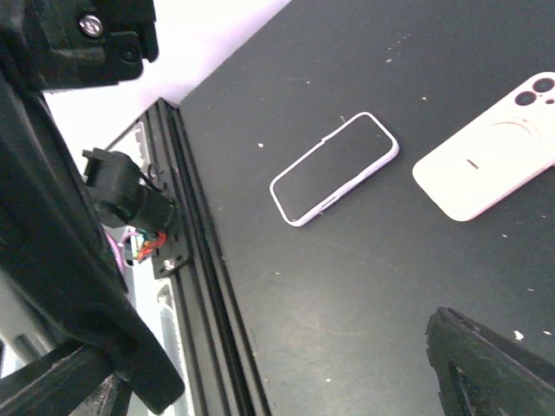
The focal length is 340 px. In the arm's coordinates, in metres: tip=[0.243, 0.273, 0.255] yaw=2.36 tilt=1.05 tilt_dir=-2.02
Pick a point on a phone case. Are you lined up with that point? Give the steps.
Phone case: at (376, 165)
Spot straight below the gripper: (431, 371)
Error right in the image: about -0.012 m
Error up in the image: about 0.204 m
Image right, in the arm's axes = (cos(yaw), sin(yaw)) = (cos(2.36), sin(2.36)) = (-0.710, 0.704)
Image up, in the arm's axes = (-sin(yaw), cos(yaw)) = (-0.704, -0.710)
Move = error right * image right + error up * image up = -0.012 * (-0.710, 0.704) + 0.204 * (-0.704, -0.710) = (-0.135, -0.153) m
Target = tip + move = (0.243, 0.273) + (-0.135, -0.153) = (0.108, 0.120) m
Length of the move = sqrt((-0.135)^2 + (-0.153)^2) = 0.204 m
Lined up (within 0.02 m)? 0.204 >= 0.02, so no
